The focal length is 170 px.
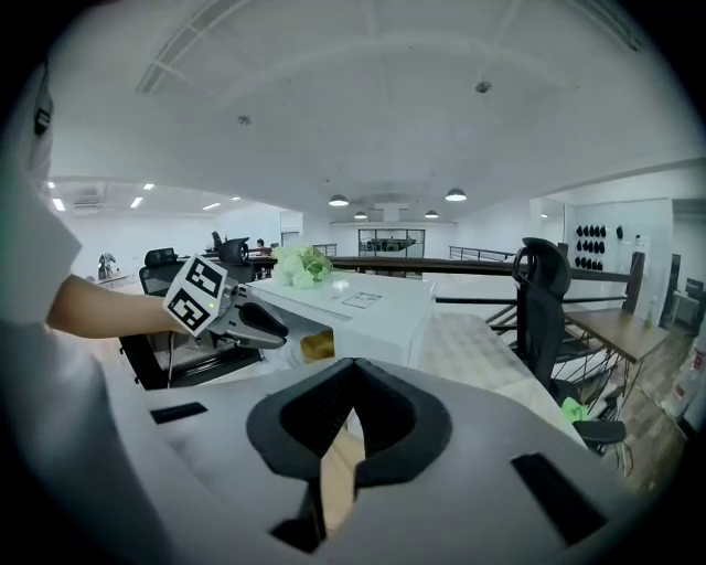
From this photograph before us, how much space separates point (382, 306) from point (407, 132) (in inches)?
156.90

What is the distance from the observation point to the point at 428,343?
0.575 metres

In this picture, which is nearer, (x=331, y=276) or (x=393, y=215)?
(x=331, y=276)

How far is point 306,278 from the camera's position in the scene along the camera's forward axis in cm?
35.5

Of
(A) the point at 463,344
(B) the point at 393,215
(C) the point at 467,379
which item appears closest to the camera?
(C) the point at 467,379

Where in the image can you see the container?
[319,344]

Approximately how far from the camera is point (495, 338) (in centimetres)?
54.3

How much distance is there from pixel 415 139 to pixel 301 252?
4.109m

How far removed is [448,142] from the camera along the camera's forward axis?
278.8 cm

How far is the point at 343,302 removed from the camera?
0.936ft

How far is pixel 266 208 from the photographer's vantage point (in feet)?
20.615

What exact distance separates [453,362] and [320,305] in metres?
0.478

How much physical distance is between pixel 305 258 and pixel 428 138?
13.624 feet

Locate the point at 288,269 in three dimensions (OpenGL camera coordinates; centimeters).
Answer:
(-14.4, 1.8, -35.1)

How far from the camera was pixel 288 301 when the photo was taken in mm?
311

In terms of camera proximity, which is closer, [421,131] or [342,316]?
[342,316]

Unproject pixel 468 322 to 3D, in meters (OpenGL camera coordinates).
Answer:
(0.549, -0.215, -0.699)

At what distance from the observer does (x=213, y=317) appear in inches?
7.00
